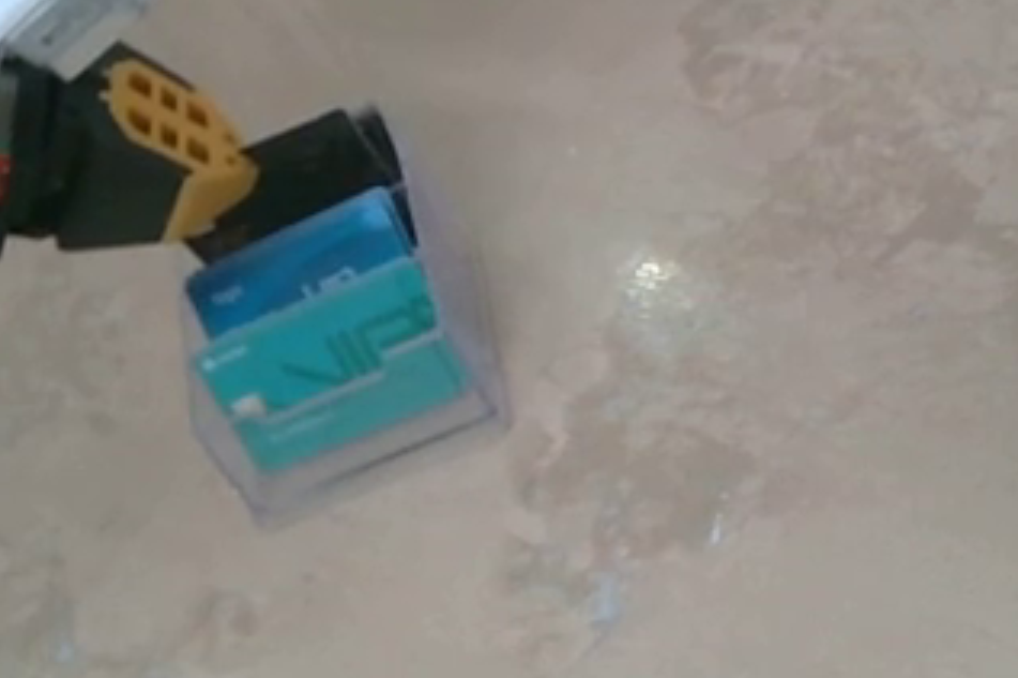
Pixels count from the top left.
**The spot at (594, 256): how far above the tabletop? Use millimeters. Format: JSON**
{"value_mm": 0}

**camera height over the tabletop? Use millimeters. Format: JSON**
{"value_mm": 359}

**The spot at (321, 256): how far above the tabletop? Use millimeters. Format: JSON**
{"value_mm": 58}

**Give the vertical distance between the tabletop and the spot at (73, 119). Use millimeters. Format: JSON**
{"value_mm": 155}

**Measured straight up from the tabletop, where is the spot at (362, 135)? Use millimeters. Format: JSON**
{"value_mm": 74}

